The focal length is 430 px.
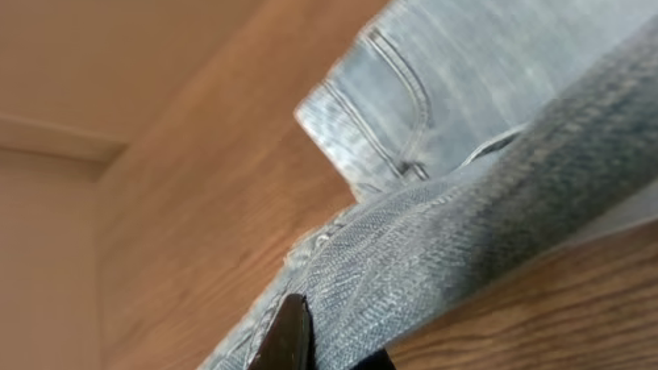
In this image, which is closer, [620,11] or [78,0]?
[620,11]

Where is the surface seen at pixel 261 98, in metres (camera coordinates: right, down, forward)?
(-0.070, -0.090, 0.438)

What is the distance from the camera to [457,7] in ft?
0.998

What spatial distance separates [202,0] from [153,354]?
0.405 metres

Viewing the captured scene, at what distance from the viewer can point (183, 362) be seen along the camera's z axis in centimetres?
46.0

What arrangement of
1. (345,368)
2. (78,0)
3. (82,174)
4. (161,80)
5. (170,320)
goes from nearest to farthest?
1. (345,368)
2. (78,0)
3. (170,320)
4. (161,80)
5. (82,174)

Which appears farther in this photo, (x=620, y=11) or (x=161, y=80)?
(x=161, y=80)

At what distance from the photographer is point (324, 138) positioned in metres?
0.355

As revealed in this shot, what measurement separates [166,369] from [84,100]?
33.9 centimetres

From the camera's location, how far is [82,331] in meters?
0.582

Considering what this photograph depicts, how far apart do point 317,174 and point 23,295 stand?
0.450m

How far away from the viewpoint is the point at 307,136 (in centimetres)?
38.6

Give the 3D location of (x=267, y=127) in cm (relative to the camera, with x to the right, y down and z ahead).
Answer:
(-6.1, -5.8, 42.5)

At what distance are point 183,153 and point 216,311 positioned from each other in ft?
0.655

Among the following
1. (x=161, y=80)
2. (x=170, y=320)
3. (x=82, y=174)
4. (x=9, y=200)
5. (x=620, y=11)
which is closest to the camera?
(x=620, y=11)

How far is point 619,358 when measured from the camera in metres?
0.217

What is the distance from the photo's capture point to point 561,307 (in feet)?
0.776

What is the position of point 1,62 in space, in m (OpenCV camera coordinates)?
(-0.351, -0.131, 0.446)

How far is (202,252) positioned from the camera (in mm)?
467

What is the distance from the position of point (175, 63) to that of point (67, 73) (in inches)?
4.74

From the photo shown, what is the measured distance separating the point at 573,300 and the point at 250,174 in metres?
0.299

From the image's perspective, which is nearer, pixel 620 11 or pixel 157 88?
pixel 620 11

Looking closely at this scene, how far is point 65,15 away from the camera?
1.375ft
